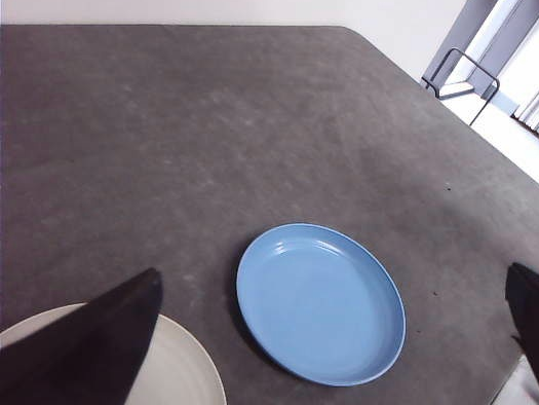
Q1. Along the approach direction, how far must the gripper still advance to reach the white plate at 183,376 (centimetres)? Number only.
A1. 21.6

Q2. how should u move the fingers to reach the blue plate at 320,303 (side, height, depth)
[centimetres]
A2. left by 1.9, down by 25.8, forward by 33.4

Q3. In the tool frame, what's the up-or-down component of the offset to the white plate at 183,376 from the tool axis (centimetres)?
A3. down by 24.6

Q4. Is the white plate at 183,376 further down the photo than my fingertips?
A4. yes

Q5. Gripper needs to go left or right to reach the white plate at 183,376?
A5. left

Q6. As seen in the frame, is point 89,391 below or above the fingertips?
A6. below

